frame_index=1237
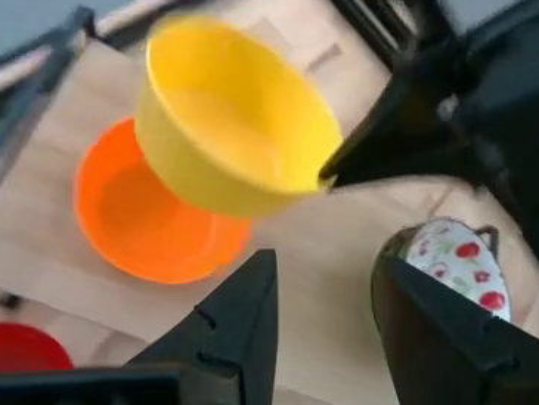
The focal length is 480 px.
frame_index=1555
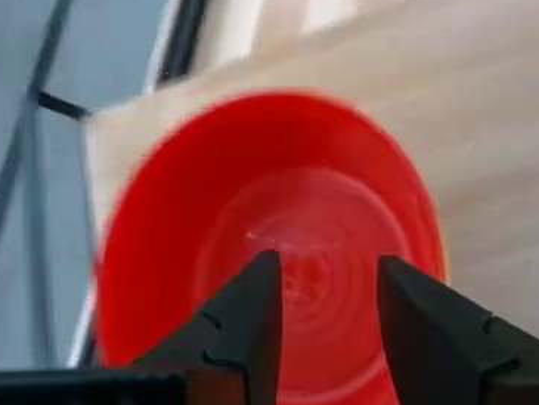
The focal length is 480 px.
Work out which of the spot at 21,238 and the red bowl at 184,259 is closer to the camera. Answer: the red bowl at 184,259
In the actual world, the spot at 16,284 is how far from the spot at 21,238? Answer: about 14.5 centimeters
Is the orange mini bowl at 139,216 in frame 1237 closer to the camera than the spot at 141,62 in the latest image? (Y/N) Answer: Y
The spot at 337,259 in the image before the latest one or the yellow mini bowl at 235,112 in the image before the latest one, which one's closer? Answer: the yellow mini bowl at 235,112 in the image before the latest one
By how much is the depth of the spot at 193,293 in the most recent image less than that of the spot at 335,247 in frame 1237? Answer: 23.4 centimeters
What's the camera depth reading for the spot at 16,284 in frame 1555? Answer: about 153.6 centimeters
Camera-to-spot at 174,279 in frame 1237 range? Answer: about 31.6 centimeters
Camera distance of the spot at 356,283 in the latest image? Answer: about 17.8 centimeters
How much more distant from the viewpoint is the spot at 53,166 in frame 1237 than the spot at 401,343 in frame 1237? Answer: about 26.4 centimeters
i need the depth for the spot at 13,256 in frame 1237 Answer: about 32.7 centimeters
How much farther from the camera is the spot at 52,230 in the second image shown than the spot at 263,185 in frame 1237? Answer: 130.2 centimeters
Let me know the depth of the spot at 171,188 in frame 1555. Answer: about 18.2 centimeters
